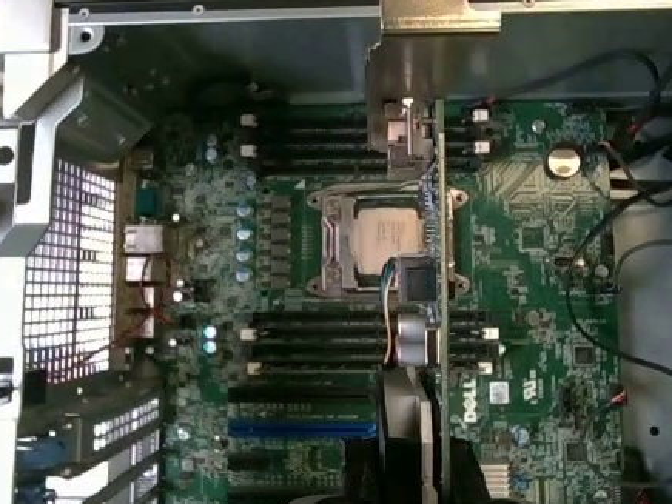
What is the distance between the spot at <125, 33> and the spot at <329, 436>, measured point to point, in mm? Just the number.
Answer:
258
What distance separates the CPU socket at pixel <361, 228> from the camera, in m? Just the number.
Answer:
0.38
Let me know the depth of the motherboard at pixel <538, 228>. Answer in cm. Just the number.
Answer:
38
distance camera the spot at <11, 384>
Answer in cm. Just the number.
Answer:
25
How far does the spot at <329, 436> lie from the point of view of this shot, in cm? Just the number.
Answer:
38
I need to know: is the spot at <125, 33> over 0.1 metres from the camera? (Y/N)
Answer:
Y
